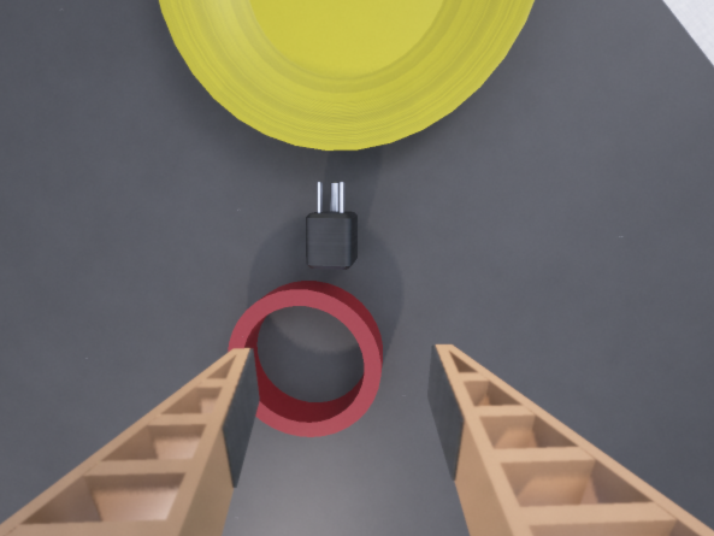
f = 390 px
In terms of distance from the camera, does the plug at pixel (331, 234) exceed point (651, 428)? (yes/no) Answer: no
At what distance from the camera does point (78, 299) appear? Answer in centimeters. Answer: 27 cm
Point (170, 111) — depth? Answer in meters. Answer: 0.24 m
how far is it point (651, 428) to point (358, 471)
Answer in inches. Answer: 7 in
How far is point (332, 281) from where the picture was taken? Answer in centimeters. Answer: 25 cm
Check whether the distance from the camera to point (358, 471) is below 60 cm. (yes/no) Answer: yes
